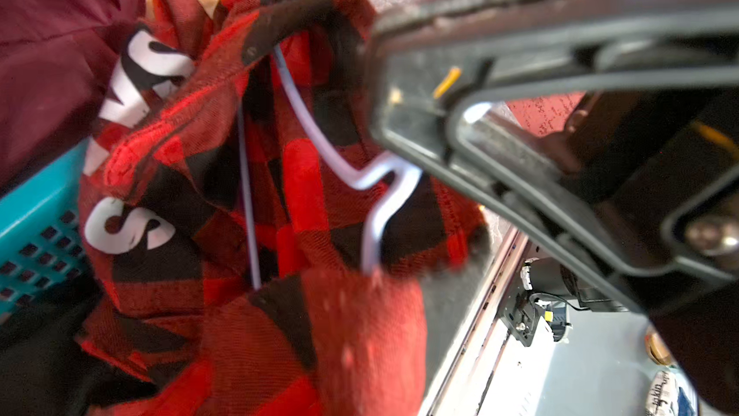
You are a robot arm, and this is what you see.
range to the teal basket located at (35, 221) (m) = 0.144
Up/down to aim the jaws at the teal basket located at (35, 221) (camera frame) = up
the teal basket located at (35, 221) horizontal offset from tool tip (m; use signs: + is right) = -0.164
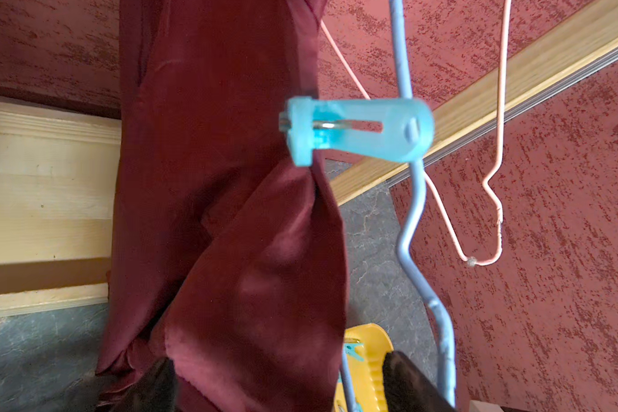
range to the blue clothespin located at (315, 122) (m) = 0.101
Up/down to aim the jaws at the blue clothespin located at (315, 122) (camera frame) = up
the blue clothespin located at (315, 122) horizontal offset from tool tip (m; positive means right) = +0.012
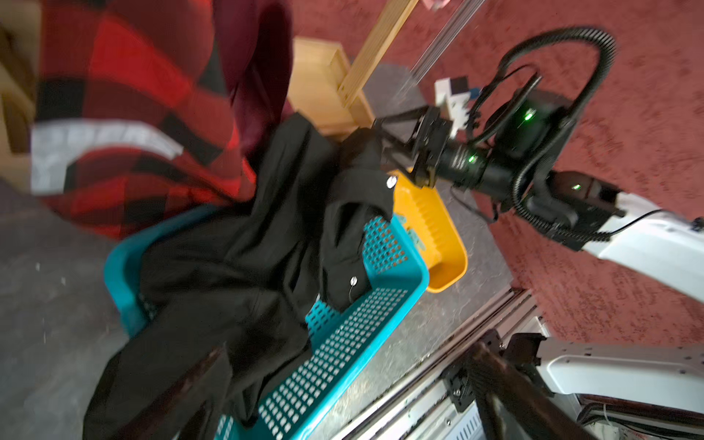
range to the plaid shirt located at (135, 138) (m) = 0.178
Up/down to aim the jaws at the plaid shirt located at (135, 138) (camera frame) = up
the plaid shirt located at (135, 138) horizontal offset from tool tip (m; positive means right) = -0.154
